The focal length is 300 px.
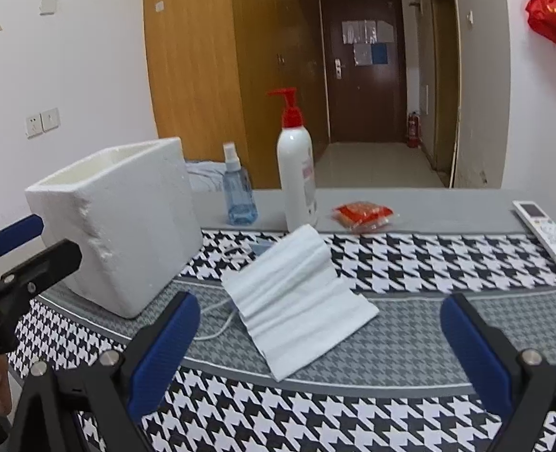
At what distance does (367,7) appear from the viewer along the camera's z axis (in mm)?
2785

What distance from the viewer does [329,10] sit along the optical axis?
2951 mm

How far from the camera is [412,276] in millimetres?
301

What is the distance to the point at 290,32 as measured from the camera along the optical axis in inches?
78.66

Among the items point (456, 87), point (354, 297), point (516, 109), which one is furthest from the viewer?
point (456, 87)

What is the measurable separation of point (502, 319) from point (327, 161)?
3.036 m

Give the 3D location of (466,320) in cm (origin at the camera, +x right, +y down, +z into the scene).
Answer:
(6.0, 3.2, 7.9)

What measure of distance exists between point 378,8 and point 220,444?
13.159ft

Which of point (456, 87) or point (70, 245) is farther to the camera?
point (456, 87)

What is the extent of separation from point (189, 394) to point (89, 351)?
144mm

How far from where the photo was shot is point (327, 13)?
2.972 metres

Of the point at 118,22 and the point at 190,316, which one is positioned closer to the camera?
the point at 190,316

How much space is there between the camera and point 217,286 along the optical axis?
0.341 metres

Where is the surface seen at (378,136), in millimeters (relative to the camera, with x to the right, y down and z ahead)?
(1299, -1163, 3566)

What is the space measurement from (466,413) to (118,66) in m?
1.731

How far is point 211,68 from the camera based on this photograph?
1326mm

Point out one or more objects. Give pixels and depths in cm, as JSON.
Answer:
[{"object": "remote", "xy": [550, 234], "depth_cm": 27.1}, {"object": "blue spray bottle", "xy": [238, 193], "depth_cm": 45.1}, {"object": "white pump bottle", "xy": [296, 172], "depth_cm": 37.3}, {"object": "red packet", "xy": [362, 215], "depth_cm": 39.5}]

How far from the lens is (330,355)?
0.766ft
